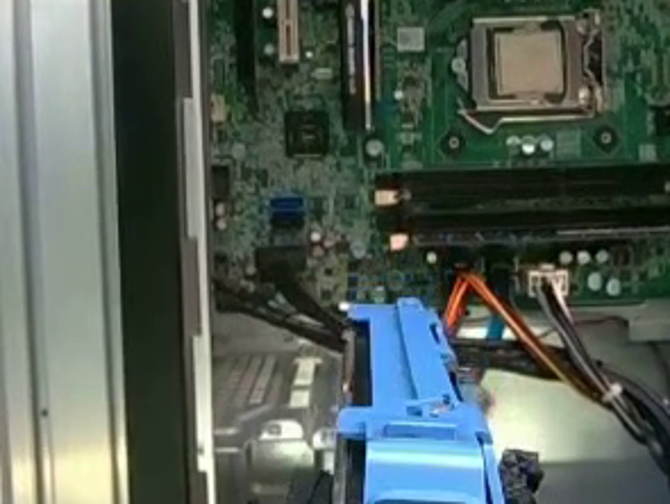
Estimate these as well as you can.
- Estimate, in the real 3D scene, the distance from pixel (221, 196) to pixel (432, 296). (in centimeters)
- 11.1 cm
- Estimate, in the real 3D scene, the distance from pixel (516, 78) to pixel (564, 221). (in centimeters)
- 7.3 cm
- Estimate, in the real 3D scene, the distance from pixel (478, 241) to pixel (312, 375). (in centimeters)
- 10.3 cm
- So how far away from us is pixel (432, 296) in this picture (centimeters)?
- 42.9 cm or so.
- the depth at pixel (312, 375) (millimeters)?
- It's 397 mm away.
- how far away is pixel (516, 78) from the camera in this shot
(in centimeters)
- It's about 42.7 cm away.
